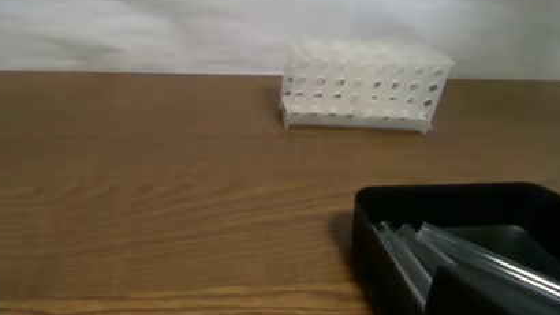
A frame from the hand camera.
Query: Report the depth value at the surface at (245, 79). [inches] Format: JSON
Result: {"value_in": 25.0}
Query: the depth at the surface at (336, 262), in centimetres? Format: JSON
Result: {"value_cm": 36.5}
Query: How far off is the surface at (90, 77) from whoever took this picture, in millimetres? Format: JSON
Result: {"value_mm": 574}
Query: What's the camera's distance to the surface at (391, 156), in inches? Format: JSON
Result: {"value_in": 20.3}
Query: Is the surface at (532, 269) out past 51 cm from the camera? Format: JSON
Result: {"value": false}
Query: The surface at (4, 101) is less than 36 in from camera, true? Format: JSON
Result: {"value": true}
